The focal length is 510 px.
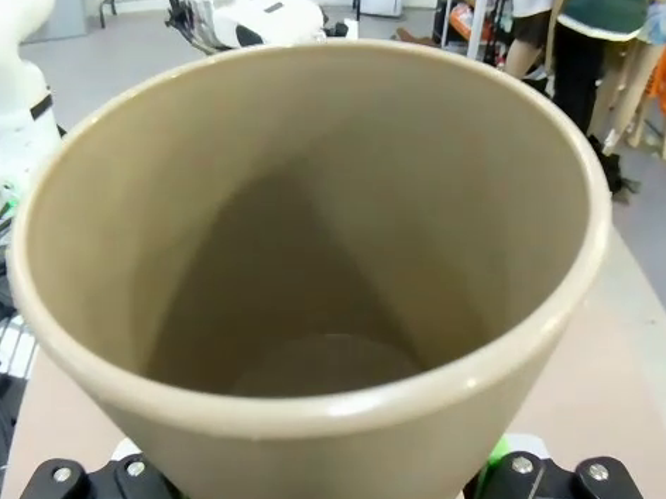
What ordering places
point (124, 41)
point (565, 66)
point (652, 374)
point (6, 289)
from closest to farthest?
point (6, 289)
point (652, 374)
point (565, 66)
point (124, 41)

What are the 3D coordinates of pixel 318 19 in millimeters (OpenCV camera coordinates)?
(-12, -196, 407)

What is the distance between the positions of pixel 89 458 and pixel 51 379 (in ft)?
0.303

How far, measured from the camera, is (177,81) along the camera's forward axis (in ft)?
0.303

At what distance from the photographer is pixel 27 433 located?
370 mm

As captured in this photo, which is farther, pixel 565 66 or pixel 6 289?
pixel 565 66

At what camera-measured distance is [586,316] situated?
0.495 meters

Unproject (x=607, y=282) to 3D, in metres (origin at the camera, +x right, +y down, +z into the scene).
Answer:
(1.017, 0.125, 1.719)

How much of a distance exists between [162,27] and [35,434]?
3.448m

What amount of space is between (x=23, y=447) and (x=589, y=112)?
2032mm

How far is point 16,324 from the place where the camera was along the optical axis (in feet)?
2.026

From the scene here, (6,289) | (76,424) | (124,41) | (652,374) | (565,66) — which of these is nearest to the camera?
(76,424)

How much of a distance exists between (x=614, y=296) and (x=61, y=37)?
3764 millimetres

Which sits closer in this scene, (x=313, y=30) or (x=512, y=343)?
(x=512, y=343)

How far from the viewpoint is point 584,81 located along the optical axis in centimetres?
167.4

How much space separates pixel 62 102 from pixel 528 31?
2349mm

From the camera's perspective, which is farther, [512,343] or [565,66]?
[565,66]

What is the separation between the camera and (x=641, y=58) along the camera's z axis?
1.714m

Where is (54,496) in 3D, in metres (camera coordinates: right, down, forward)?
(-0.053, 0.048, 0.080)

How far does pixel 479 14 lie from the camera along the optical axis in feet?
8.349

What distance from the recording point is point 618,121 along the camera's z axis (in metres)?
1.941

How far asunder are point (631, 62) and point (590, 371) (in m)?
1.854

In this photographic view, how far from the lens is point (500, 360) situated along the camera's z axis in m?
0.051
